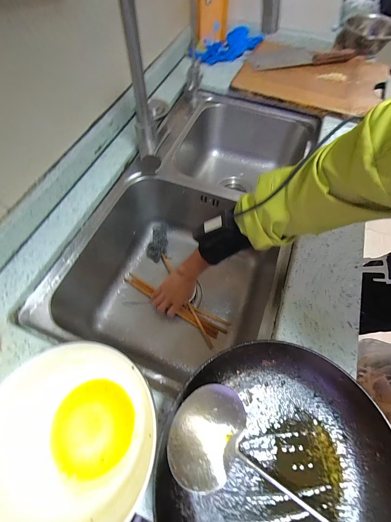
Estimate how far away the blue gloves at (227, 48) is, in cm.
73.1
